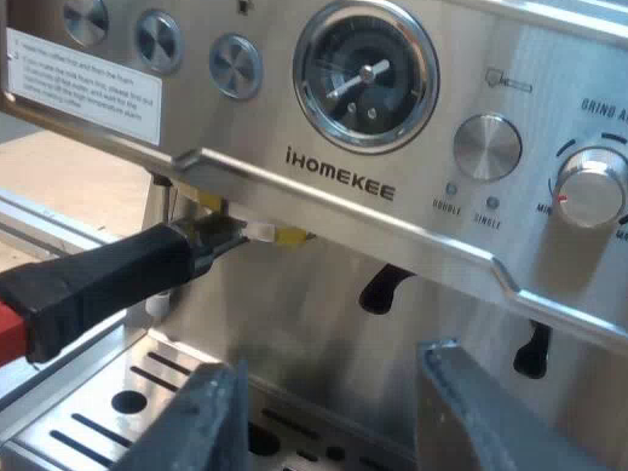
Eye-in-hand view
Prompt: what depth is the espresso machine @ column 428, row 219 at
(in mm) Reply in plain English.
Response: 231 mm.

Prompt: Which has the lower depth value, point column 49, row 10 or the drip tray @ column 101, row 418? Reply in plain English.
Response: Point column 49, row 10 is in front.

Prompt: What's the z-distance of point column 90, row 391 from the camera (mm)? Reply in plain English.
Response: 406 mm, roughly.

Prompt: What's the 3D distance the drip tray @ column 101, row 418 to the espresso machine @ column 428, row 219 (mm)? Reply in plain English.
Response: roughly 240 mm

